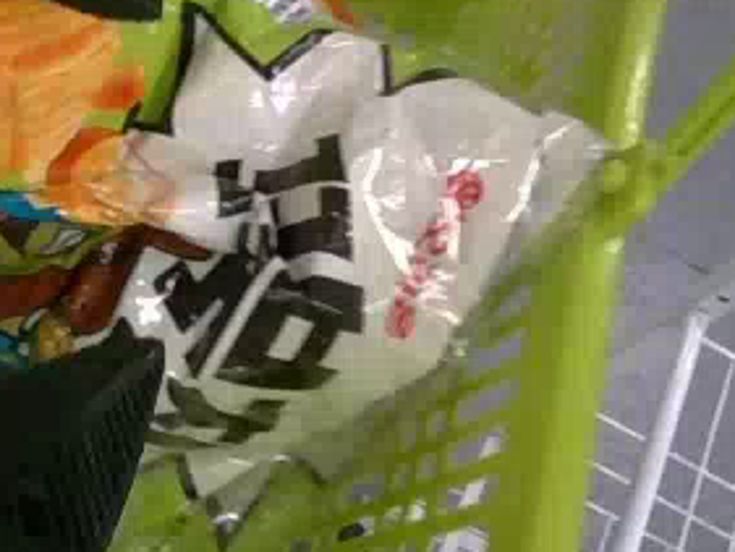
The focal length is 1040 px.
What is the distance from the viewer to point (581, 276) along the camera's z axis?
0.24m

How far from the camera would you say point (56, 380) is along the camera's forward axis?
163 mm

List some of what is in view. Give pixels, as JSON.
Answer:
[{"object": "basket", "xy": [587, 446]}, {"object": "white bag", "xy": [351, 249]}]

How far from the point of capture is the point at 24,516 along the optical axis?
0.14 metres

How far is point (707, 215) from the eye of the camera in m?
1.35
